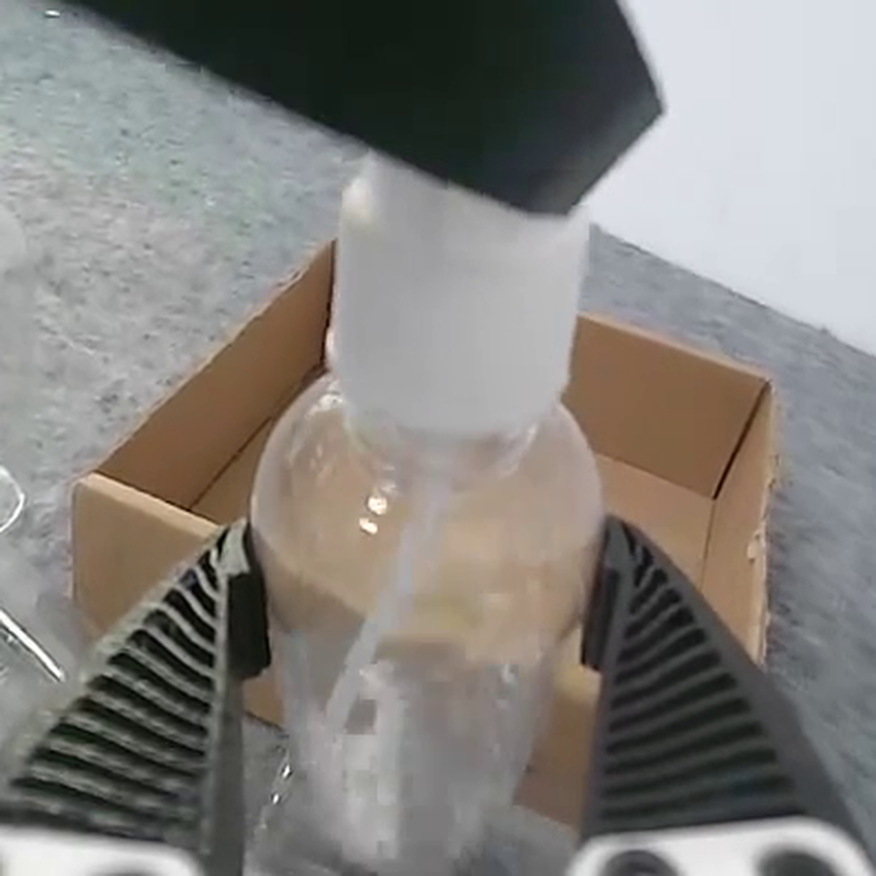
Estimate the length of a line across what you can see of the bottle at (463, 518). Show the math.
Actual span: about 4.0 cm
Opposite edges: (250, 518), (601, 518)
Span in the image = 601 - 250 = 351 px
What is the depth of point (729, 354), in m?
0.472
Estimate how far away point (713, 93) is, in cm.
50.3
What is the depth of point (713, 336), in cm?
48.5
